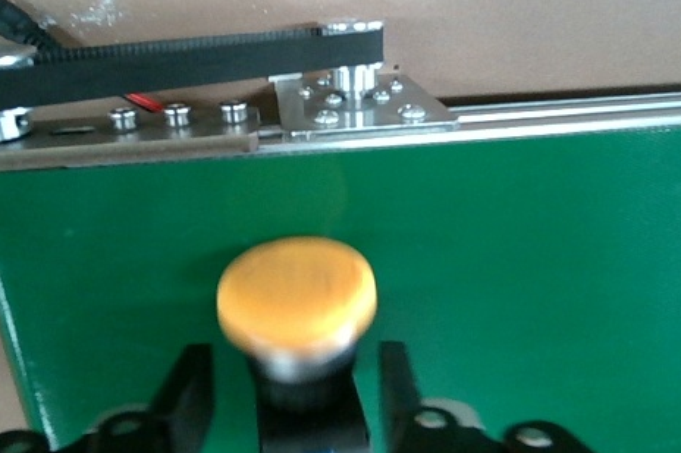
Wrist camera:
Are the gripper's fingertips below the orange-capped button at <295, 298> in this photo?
Yes.
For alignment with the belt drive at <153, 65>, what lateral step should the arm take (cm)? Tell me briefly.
Laterally, the belt drive at <153, 65> lies away from the gripper tips by 3.7 cm left.
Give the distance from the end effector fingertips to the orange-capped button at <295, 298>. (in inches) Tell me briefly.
Measured at the fingertips, my distance to the orange-capped button at <295, 298> is 1.4 in.
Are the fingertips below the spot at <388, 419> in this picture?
No.
